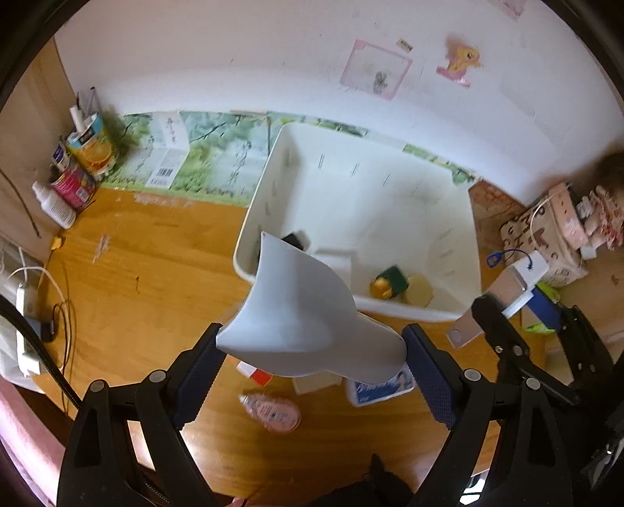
For the wooden bench near x=155, y=273 and the white scoop near x=296, y=312, whose distance to the camera is larger?
A) the white scoop
B) the wooden bench
Answer:
B
Compute the depth of the surface at x=224, y=245 in camera coordinates.
A) 152 millimetres
B) 707 millimetres
C) 71 millimetres
D) 328 millimetres
Answer:
D
What's the distance to the surface at x=508, y=211 from the camera position?
A) 590 millimetres
B) 386 millimetres
C) 165 millimetres
D) 252 millimetres
Answer:
B
The surface at x=176, y=83 or the surface at x=117, y=265, which one's closer?
A) the surface at x=117, y=265
B) the surface at x=176, y=83
Answer:
B
how about the surface at x=237, y=212, is it farther than 200 millimetres from the camera
A) No
B) Yes
Answer:
B
